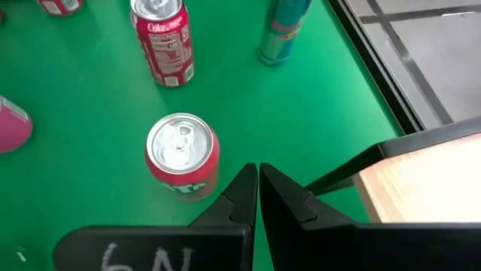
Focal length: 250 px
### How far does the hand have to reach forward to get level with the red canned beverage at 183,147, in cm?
8.8 cm.

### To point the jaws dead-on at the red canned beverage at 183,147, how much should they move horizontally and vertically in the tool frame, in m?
0.056 m left and 0.026 m down.

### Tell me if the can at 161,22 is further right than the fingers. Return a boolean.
False

